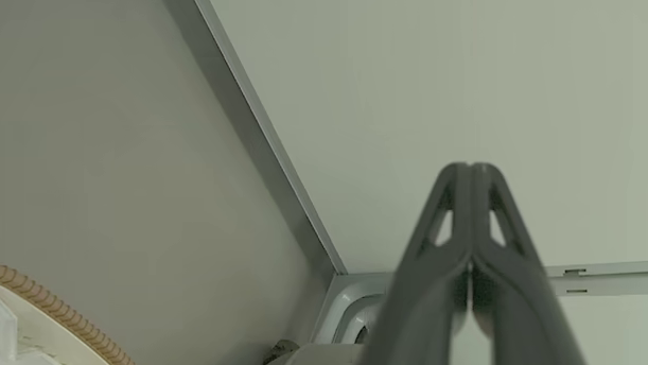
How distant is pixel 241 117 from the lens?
80.5 cm

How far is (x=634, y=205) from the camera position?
0.666m

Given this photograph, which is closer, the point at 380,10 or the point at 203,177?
the point at 380,10

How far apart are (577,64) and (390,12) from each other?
24.3 centimetres

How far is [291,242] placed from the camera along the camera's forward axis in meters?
0.982

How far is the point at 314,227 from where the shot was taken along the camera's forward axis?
34.70 inches

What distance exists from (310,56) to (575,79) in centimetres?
34.9

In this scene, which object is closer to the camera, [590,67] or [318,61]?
[590,67]

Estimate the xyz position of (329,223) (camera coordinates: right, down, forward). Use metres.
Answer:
(0.012, 0.065, 0.863)

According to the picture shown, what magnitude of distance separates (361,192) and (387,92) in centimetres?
17.7

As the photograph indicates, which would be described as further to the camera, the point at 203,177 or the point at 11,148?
the point at 203,177

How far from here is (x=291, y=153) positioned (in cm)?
80.5

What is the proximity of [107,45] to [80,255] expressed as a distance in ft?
0.854

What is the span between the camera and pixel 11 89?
0.591m

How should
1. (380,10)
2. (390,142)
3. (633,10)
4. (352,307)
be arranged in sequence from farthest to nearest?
(352,307)
(390,142)
(380,10)
(633,10)

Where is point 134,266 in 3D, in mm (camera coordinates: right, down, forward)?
(-222, 101, 685)

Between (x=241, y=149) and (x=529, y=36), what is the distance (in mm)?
508

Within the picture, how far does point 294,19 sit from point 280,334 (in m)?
0.522

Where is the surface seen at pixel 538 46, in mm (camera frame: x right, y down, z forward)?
(263, -172, 596)

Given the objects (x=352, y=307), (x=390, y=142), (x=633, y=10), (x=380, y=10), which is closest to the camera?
(x=633, y=10)

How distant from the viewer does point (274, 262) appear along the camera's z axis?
935mm

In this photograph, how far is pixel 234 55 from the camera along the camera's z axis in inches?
29.19

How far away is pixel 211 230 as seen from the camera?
2.658 ft
